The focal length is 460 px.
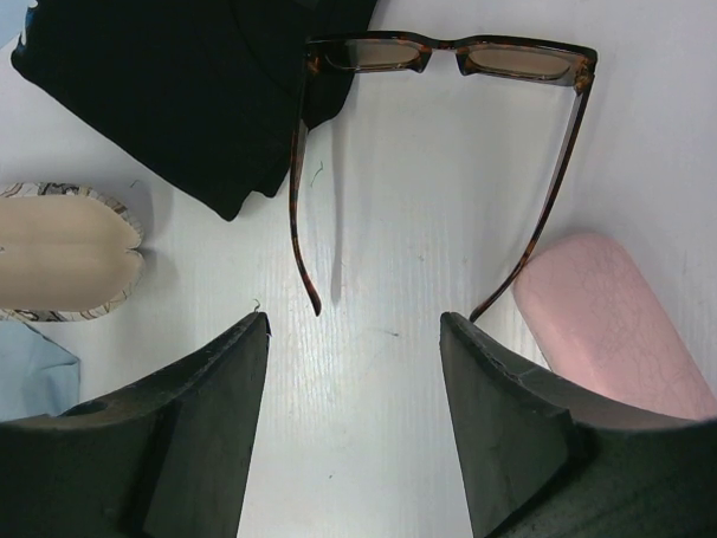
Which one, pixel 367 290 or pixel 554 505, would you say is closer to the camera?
pixel 554 505

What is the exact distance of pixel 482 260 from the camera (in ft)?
0.88

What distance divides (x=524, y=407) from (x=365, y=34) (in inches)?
8.29

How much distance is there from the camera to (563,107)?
0.821 ft

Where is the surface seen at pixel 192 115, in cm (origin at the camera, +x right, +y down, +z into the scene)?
(-10.4, -9.6, 28.7)

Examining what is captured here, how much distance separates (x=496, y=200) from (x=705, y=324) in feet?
0.42

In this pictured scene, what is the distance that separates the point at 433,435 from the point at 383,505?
0.06 m

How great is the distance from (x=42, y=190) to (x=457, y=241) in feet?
0.83

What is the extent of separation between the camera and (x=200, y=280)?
0.32 meters

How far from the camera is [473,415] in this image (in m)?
0.11

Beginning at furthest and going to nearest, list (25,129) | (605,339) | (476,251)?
(25,129) → (476,251) → (605,339)

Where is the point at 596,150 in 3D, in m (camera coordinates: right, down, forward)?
(0.129, -0.064, 0.248)

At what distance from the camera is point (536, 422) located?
71 millimetres

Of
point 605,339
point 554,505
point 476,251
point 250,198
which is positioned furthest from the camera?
point 250,198

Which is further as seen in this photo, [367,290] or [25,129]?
[25,129]

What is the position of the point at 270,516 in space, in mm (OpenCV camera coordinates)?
(-62, 174, 323)

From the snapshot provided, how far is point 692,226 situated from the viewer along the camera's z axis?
0.789 feet

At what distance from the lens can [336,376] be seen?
0.30m

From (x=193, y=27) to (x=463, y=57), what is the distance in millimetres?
165

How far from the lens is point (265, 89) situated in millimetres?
274

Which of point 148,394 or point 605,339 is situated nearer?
point 148,394

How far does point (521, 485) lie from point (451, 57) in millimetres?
244

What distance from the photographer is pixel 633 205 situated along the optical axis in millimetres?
246
